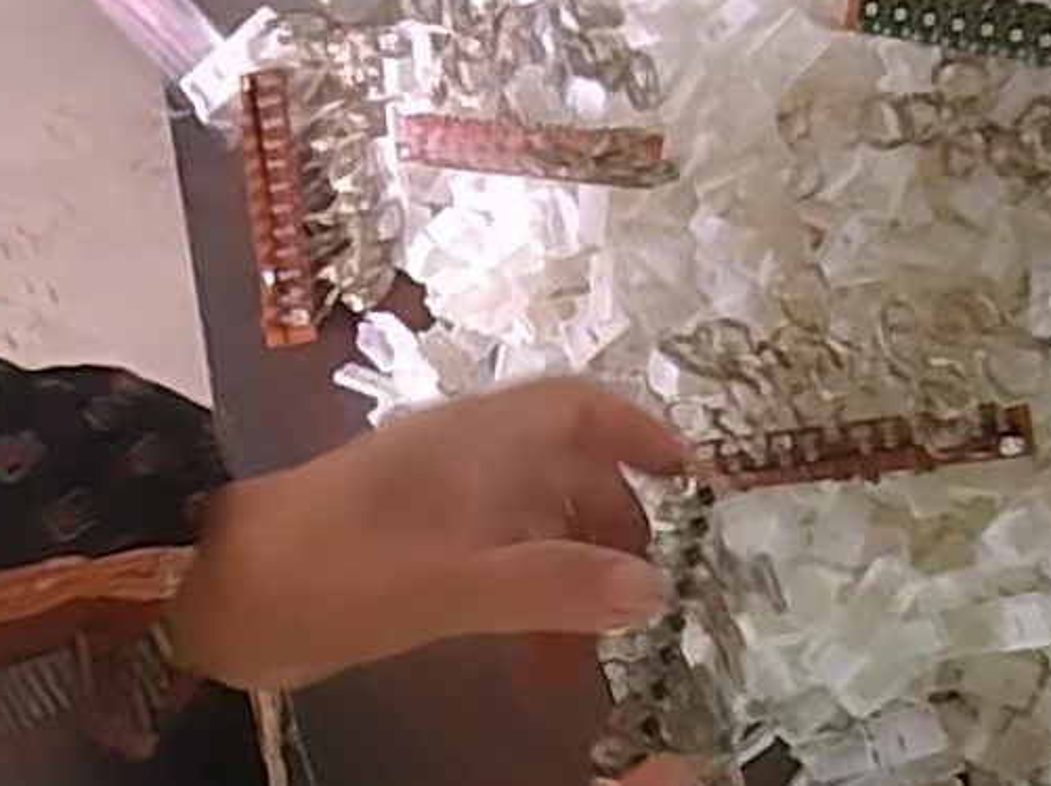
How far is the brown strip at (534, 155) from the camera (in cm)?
51.8
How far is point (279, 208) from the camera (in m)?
0.57
